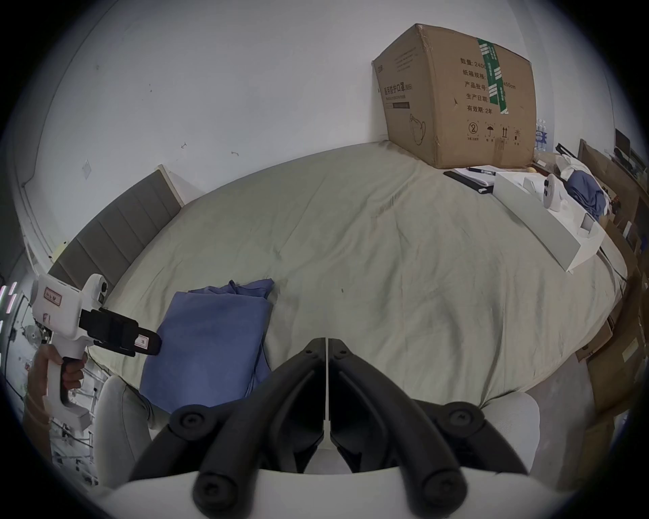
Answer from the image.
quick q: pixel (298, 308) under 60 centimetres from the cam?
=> Yes.
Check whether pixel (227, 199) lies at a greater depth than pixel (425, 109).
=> Yes.
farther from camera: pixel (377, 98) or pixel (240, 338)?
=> pixel (377, 98)
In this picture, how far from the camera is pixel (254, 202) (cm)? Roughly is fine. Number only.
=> 62
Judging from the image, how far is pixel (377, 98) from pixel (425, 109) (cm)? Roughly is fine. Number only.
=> 54
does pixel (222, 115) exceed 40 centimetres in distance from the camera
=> Yes.
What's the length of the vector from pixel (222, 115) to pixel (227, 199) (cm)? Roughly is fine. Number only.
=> 61
